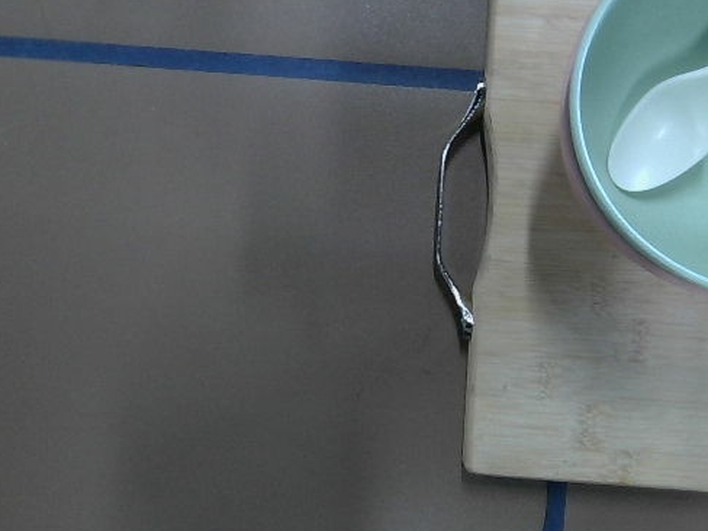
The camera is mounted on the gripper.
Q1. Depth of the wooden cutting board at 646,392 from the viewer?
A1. 28.6 centimetres

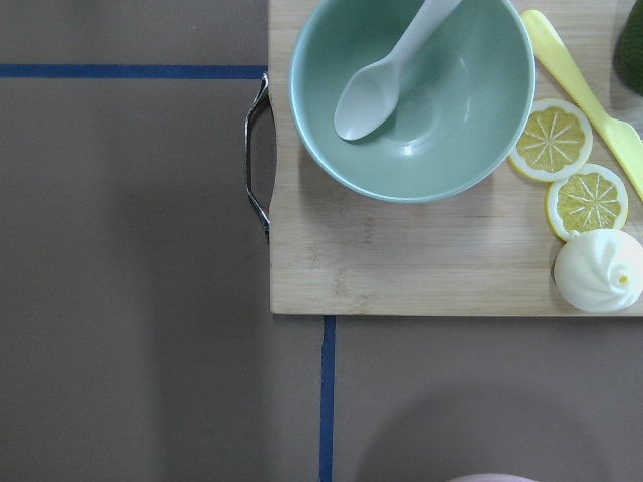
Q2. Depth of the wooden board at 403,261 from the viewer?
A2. 33.7 centimetres

